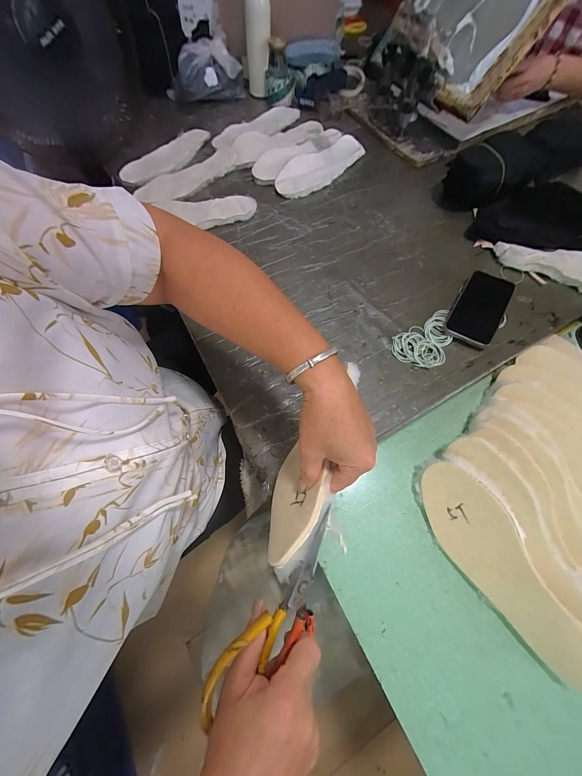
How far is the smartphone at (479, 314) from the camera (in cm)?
46.7
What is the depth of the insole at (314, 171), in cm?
67.6
